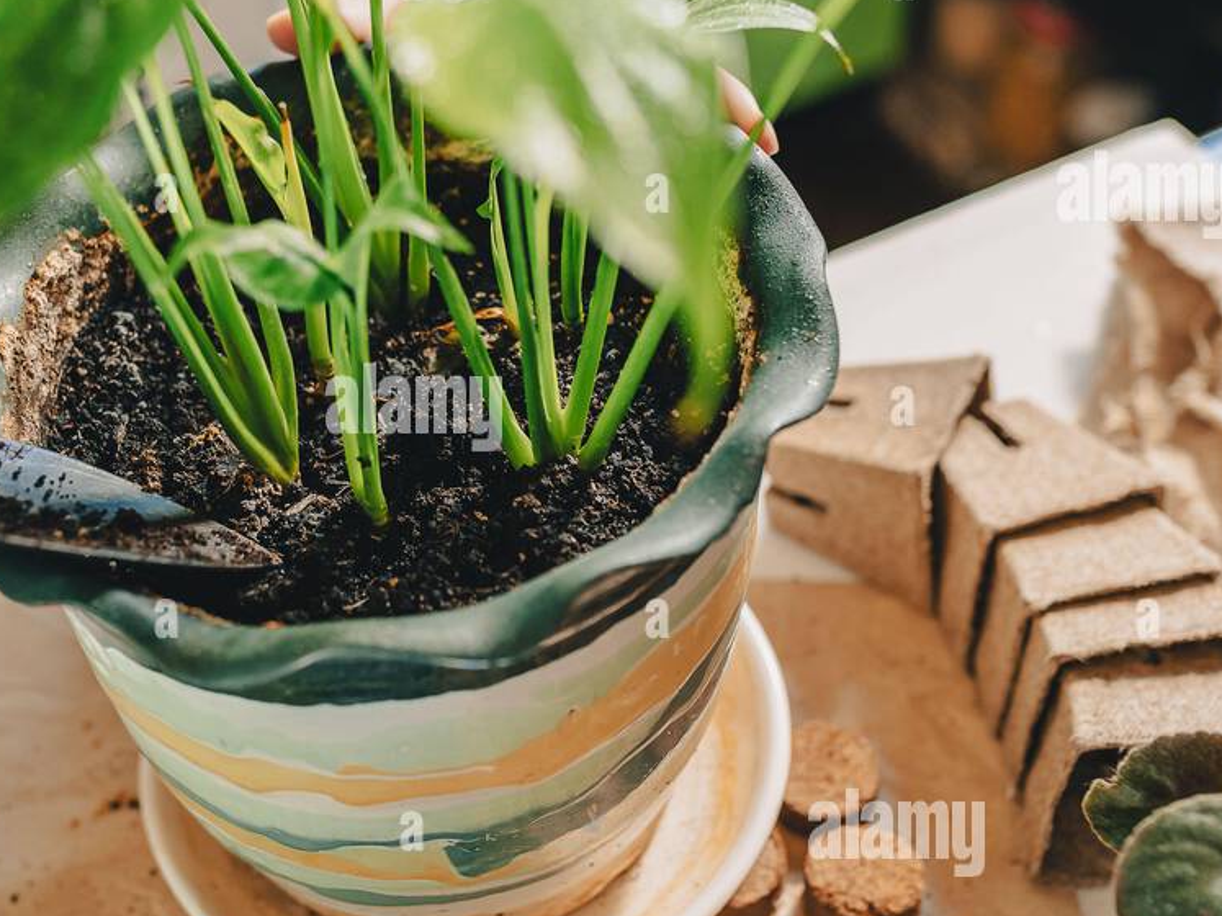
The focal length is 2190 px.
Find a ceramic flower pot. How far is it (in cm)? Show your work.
Position in the image: (458, 692)
Edges: (12, 596), (727, 642)
Span in the image = sqrt((727 - 12)**2 + (642 - 596)**2) = 716 px
Actual span ~ 19.8 cm
Depth = focal length * actual span / span in the image = 2190 * 19.8 / 716 = 60.6 cm
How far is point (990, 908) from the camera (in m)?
0.742
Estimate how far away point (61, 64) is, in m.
0.447
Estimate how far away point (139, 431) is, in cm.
67.8
